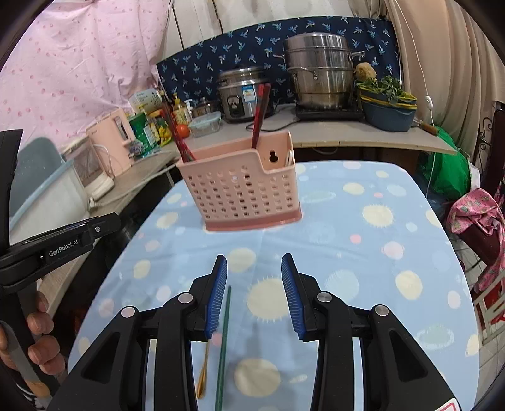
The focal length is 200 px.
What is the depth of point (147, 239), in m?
0.397
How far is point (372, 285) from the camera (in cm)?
21.3
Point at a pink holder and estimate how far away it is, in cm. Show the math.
Position in the image: (240, 187)
Endpoints: (191, 194), (295, 174)
Size in pixels = √((295 − 191)² + (194 − 174)²) = 106 px
Real size ≈ 17.7 cm
Depth = focal length × real size ÷ size in pixels = 200 × 17.7 ÷ 106 = 33.4 cm
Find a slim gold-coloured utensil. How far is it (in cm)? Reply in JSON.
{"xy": [202, 377], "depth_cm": 16.8}
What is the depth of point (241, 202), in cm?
32.5
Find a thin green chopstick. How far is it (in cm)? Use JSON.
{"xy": [228, 294], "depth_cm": 26.0}
